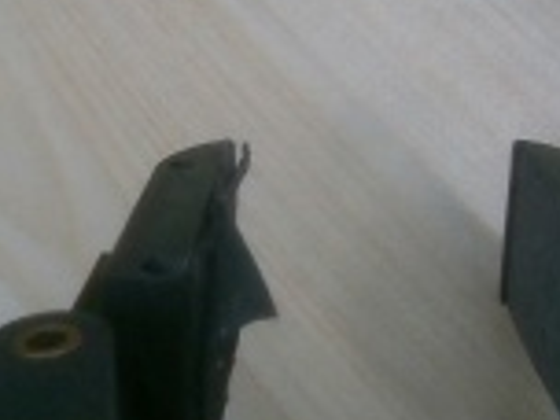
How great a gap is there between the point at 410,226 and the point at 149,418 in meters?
0.069

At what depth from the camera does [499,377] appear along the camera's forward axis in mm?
125

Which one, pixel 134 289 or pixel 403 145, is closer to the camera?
pixel 134 289

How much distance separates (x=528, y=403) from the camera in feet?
0.405

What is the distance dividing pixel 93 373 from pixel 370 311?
72mm

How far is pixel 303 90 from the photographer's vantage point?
14.0 centimetres

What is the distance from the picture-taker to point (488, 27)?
0.135 m

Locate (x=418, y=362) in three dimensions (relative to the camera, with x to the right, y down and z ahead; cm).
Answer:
(2.2, 2.4, 12.8)

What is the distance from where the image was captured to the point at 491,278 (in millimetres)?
128

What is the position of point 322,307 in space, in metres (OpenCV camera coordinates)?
(0.007, 0.016, 0.132)

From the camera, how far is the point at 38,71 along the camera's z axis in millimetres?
151

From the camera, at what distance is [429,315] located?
129 mm

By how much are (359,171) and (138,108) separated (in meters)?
0.042

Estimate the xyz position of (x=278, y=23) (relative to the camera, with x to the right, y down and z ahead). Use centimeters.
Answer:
(0.0, -3.4, 14.3)

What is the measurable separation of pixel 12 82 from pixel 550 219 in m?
0.106

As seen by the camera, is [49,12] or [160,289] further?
[49,12]

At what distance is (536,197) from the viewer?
92 millimetres

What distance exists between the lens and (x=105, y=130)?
14.6 centimetres

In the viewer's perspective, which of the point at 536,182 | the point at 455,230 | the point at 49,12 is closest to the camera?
the point at 536,182

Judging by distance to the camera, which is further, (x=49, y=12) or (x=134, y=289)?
(x=49, y=12)

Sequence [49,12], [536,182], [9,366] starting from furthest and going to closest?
1. [49,12]
2. [536,182]
3. [9,366]

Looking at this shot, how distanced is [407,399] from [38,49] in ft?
0.303
